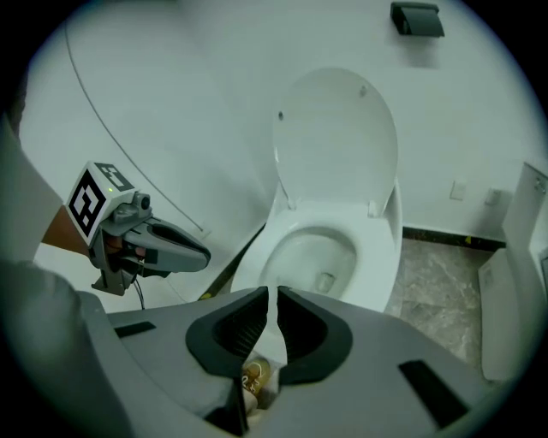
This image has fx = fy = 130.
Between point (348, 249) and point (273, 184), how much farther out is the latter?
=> 622 mm
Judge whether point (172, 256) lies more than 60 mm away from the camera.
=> yes
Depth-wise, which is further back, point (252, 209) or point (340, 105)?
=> point (252, 209)
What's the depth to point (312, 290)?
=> 482 mm
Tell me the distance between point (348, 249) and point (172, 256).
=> 425 mm
